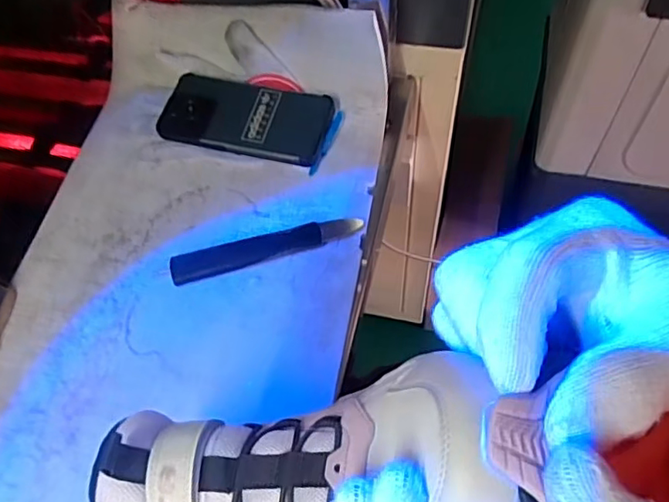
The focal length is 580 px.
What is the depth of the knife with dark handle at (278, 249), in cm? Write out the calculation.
Opposite edges: (170, 272), (363, 220)
True span across the view ≈ 17.4 cm
Apparent span = √((363 − 170)² + (272 − 220)²) = 200 px
Distance from the camera = focal length × true span / apparent span = 580 × 17.4 / 200 = 50.5 cm
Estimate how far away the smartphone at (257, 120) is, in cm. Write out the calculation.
Opposite edges: (167, 101), (328, 132)
True span across the view ≈ 16.1 cm
Apparent span = √((328 − 167)² + (132 − 101)²) = 164 px
Distance from the camera = focal length × true span / apparent span = 580 × 16.1 / 164 = 56.9 cm
